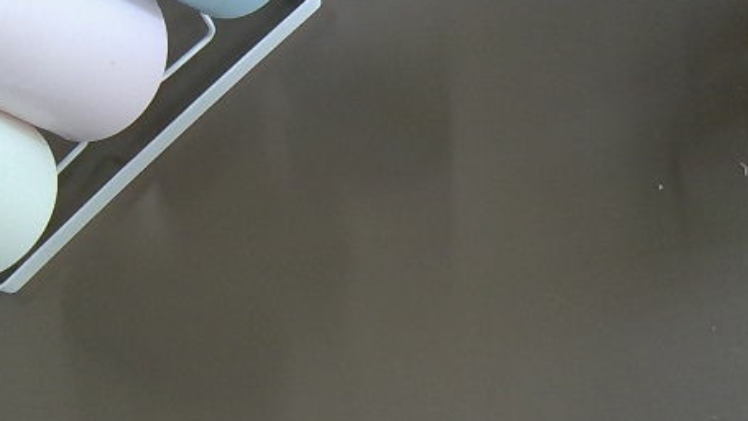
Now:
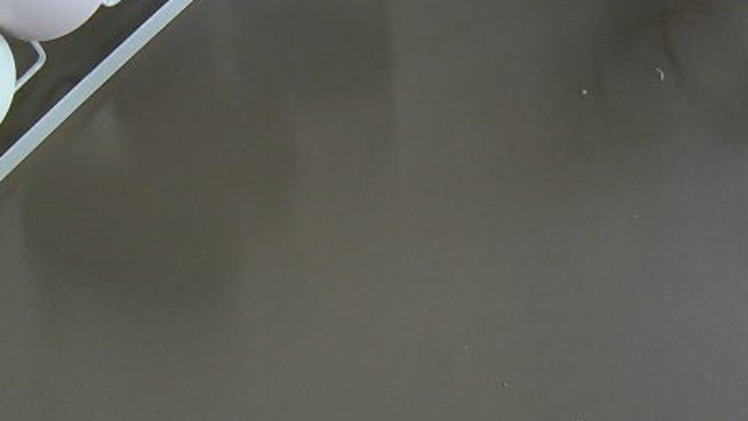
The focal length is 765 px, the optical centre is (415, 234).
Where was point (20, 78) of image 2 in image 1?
[62, 161]
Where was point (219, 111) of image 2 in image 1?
[269, 197]
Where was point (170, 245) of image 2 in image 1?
[214, 344]
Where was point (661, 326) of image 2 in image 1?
out of view
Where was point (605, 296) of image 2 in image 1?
[678, 417]
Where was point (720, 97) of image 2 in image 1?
out of view
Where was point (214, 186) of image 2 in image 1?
[262, 280]
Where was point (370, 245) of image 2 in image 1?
[425, 351]
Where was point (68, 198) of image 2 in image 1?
[109, 289]
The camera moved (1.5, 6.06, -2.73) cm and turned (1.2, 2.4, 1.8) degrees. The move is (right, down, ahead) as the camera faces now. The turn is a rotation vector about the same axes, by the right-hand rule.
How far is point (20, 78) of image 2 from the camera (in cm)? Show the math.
In image 1: (62, 161)
Lens distortion: small
Without the rotation = (62, 161) rotated by (-1.2, -2.4, -1.8) degrees = (21, 188)
Disparity in y = 188 − 78 = 110 px
Pixels from centre = 188 − 234 = -46 px
Depth = (focal length × move down − pixels from centre × move ahead) ÷ disparity = (765 × 6.06 − (-46) × (-2.73)) ÷ 110 = (4635.9 − 125.58) ÷ 110 = 4510.32 ÷ 110 = 41.0 cm
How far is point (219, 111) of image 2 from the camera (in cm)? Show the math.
In image 1: (269, 197)
Lens distortion: small
Without the rotation = (269, 197) rotated by (-1.2, -2.4, -1.8) degrees = (235, 218)
Disparity in y = 218 − 111 = 107 px
Pixels from centre = 218 − 234 = -16 px
Depth = (focal length × move down − pixels from centre × move ahead) ÷ disparity = (765 × 6.06 − (-16) × (-2.73)) ÷ 107 = (4635.9 − 43.68) ÷ 107 = 4592.22 ÷ 107 = 42.9 cm
